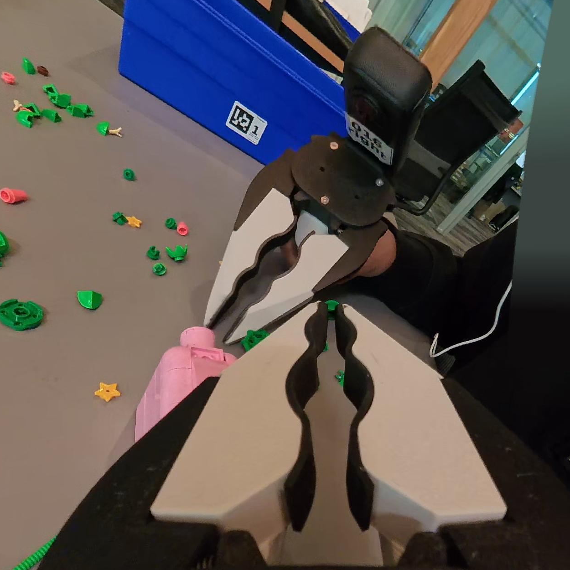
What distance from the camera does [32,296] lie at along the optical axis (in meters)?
0.206

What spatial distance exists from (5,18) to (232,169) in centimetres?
21.9

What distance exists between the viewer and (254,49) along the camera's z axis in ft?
1.405

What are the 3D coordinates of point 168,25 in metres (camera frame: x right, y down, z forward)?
(-0.105, -0.244, 0.430)

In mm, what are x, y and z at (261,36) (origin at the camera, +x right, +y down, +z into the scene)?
(-21, -341, 602)

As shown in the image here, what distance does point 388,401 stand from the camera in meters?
0.082

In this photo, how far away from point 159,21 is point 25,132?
0.202 meters

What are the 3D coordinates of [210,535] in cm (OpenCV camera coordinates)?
(-1.2, 4.2, 5.8)

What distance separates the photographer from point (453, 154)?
188.8cm

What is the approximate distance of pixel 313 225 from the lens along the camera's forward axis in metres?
0.275

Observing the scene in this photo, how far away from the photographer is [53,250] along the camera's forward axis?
236 millimetres

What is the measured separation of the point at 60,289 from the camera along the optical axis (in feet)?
0.710

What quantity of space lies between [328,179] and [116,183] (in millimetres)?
162

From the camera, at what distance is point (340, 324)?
0.123 m

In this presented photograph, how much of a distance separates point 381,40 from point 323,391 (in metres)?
0.203

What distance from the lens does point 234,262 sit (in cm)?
24.3
